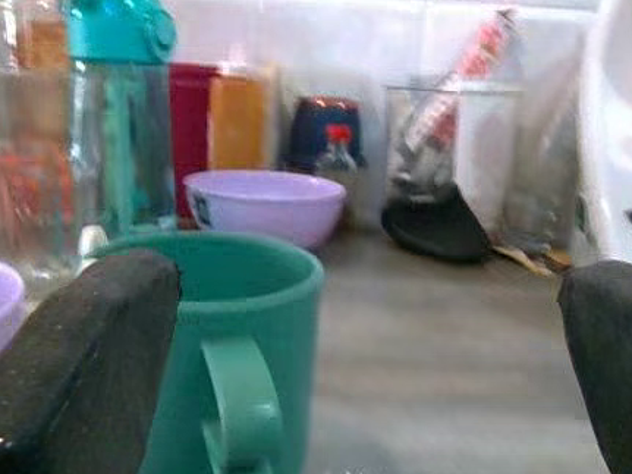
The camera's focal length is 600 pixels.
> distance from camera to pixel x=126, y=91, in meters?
Pixel x=126, y=91 sits about 0.401 meters away.
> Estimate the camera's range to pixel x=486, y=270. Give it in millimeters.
It's about 531 millimeters away.
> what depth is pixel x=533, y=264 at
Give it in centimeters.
Depth: 54.9 centimeters.
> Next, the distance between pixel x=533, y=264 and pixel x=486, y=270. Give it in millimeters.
It's about 53 millimeters.
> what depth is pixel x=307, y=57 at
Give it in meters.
Somewhere near 0.669 meters.
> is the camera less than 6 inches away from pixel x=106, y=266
yes
